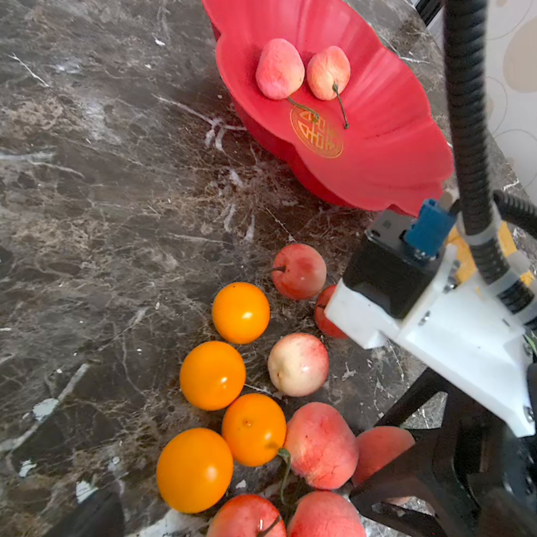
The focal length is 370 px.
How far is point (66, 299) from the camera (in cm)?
18.3
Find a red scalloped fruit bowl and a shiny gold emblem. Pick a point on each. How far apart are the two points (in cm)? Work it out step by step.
Red scalloped fruit bowl: at (376, 165), depth ~ 37.1 cm
Shiny gold emblem: at (321, 136), depth ~ 34.9 cm
Offset in the image plane ~ 5.9 cm
Depth offset = 37.1 - 34.9 = 2.2 cm
Total distance = sqrt(offset in the image plane**2 + depth offset**2) = sqrt(5.9**2 + 2.2**2) = 6.3 cm
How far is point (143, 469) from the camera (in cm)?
17.3
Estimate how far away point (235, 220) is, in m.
0.259
